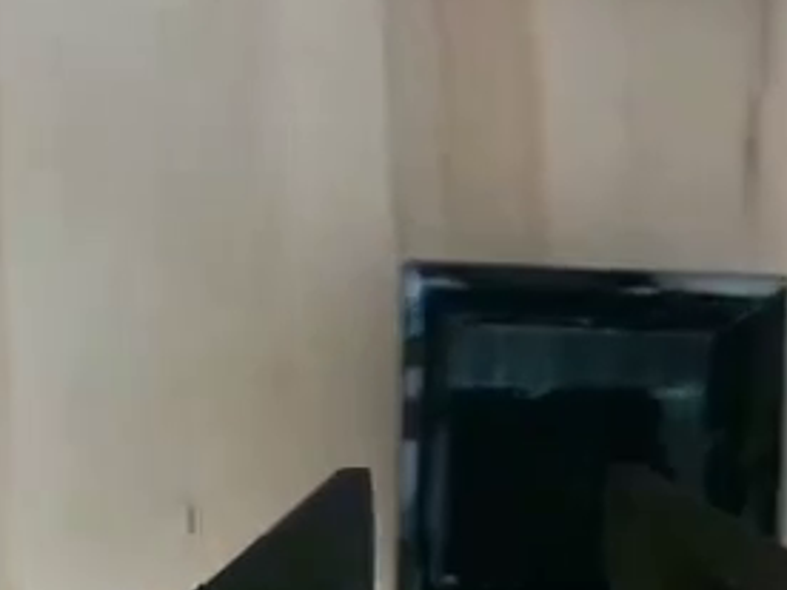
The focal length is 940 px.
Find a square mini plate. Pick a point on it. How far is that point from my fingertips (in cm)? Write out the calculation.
Where the fingertips would meet: at (515, 519), depth ≈ 10.9 cm
Square mini plate: at (583, 369), depth ≈ 14.5 cm
Ahead = object depth - fingertip depth = 14.5 - 10.9 = 3.6 cm
Right of the fingertips ≈ 1.4 cm
Down from the fingertips ≈ -1.7 cm
Distance = √(ahead² + right² + down²) = √(3.6² + 1.4² + (-1.7)²) = 4.2 cm
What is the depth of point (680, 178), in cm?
16.0
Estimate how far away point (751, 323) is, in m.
0.146
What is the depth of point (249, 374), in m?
0.154
